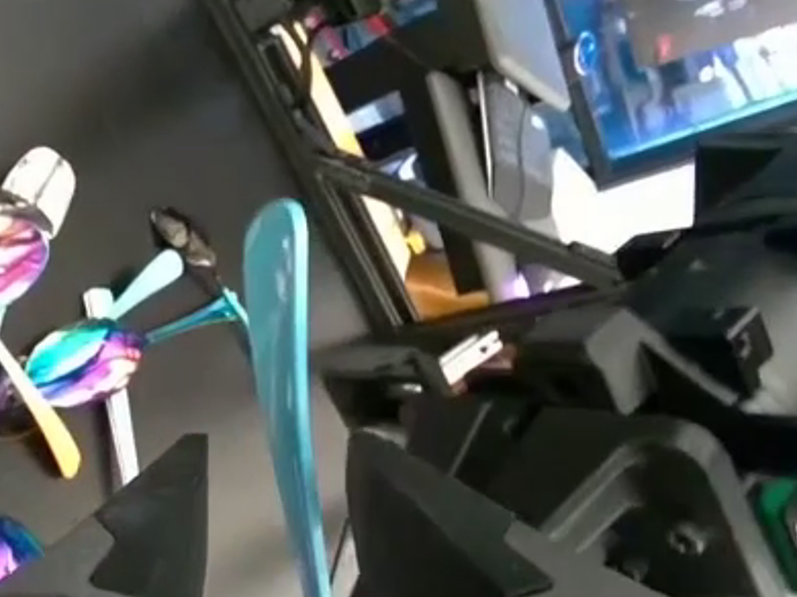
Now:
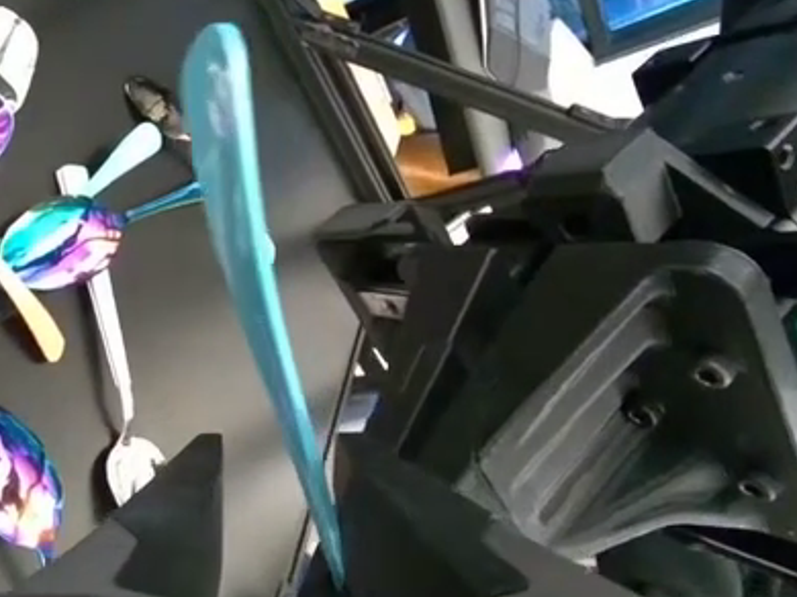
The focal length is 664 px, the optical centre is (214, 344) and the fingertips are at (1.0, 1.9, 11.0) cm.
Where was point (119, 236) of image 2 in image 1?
[139, 356]
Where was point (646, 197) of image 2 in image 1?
[624, 370]
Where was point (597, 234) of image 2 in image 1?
[583, 396]
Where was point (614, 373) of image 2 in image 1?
[597, 529]
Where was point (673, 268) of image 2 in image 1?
[645, 441]
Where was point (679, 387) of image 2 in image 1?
[659, 548]
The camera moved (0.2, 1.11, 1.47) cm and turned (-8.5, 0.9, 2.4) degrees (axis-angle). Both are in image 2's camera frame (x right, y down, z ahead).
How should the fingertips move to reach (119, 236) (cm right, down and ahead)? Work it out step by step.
Same point in image 1: (139, 356)
Lens distortion: small
Corrected for the turn = (139, 356) rotated by (8.5, -0.9, -2.4) degrees = (126, 260)
Disparity in y = 260 − 236 = 24 px
Pixels from centre = 260 − 344 = -84 px
Depth = (focal length × move down − pixels from centre × move ahead) ÷ disparity = (664 × 1.11 − (-84) × 1.47) ÷ 24 = (737.04 − (-123.48)) ÷ 24 = 860.52 ÷ 24 = 35.9 cm
Right of the camera = (x − centre x) × depth ÷ focal length = (119 − 214) × 35.9 ÷ 664 = -5.1 cm
Down from the camera = (y − centre y) × depth ÷ focal length = (236 − 344) × 35.9 ÷ 664 = -5.8 cm
Offset = (right, down, depth) − fingertips = (-5.1, -5.8, 35.9) − (1.0, 1.9, 11.0) = (-6.1, -7.7, 24.9) cm
Between the fingers? no
